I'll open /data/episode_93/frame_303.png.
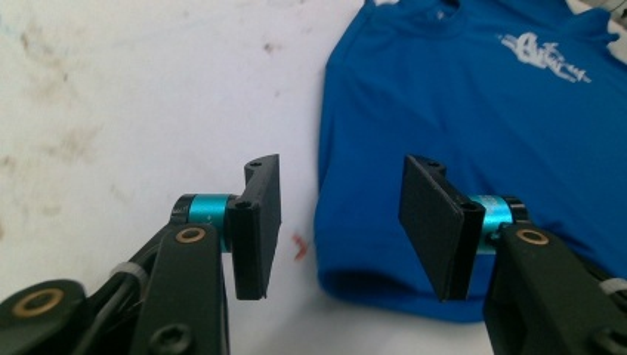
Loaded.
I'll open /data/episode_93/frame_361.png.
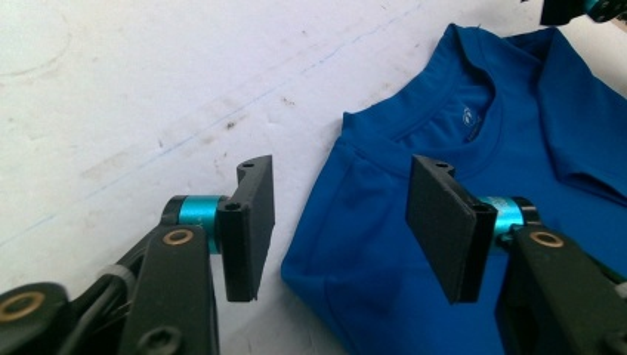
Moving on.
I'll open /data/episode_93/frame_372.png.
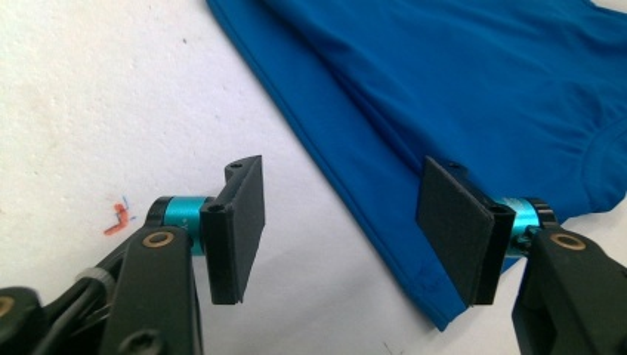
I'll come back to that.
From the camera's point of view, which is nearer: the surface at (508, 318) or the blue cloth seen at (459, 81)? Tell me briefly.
The closer one is the surface at (508, 318).
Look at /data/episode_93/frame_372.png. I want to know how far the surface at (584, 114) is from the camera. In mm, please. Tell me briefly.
Roughly 211 mm.
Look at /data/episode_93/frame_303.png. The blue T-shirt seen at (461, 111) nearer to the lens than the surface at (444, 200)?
no
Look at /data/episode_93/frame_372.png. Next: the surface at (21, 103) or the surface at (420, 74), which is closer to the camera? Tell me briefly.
I'd say the surface at (21, 103).
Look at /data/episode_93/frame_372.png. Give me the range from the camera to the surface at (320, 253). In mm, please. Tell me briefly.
Around 121 mm.
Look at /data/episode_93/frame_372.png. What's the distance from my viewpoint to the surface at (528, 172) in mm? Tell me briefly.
The depth is 171 mm.
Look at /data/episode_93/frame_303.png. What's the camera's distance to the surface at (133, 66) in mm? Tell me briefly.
Its depth is about 173 mm.
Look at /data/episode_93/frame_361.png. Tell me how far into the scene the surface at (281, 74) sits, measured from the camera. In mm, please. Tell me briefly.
Roughly 167 mm.
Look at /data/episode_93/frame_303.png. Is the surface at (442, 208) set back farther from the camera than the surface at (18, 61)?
no
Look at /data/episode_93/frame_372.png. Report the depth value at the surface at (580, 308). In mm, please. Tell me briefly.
It's 52 mm away.
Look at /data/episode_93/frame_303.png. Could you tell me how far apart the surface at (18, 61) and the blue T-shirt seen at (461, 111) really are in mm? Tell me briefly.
Around 255 mm.
